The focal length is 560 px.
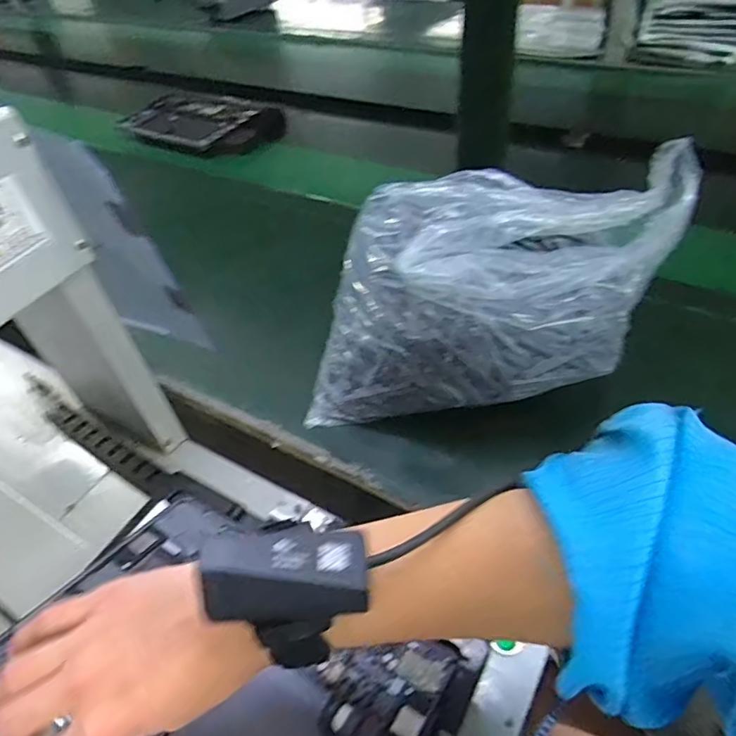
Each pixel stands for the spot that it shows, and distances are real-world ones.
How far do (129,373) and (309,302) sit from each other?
285mm

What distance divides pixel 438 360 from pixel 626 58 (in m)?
0.85

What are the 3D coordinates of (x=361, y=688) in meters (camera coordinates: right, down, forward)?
(-0.004, 0.203, 0.352)

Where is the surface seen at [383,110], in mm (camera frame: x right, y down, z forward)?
(29, -497, 1073)

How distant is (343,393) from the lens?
55.0 centimetres

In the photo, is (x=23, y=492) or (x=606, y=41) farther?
(x=606, y=41)

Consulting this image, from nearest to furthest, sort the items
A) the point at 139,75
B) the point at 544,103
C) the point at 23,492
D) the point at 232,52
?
the point at 23,492, the point at 544,103, the point at 139,75, the point at 232,52

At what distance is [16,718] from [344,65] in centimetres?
155.0

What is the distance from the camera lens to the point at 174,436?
602mm

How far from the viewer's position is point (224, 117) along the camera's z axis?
102.1 centimetres

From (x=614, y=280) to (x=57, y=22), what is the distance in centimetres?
214.5

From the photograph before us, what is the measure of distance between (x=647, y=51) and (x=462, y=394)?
0.86m

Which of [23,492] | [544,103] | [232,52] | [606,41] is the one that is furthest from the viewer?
[232,52]

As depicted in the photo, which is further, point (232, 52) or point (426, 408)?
point (232, 52)

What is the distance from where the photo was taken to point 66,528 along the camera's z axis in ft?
1.77

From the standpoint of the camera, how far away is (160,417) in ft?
1.90

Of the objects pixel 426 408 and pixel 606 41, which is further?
pixel 606 41

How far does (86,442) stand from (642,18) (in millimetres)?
1096

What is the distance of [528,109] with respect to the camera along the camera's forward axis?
1172 mm

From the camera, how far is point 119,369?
1.692 ft

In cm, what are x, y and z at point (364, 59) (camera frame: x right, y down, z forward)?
(-1.0, -79.8, 143.7)

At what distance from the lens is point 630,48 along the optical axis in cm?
97.1

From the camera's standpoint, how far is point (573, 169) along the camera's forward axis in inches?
33.26
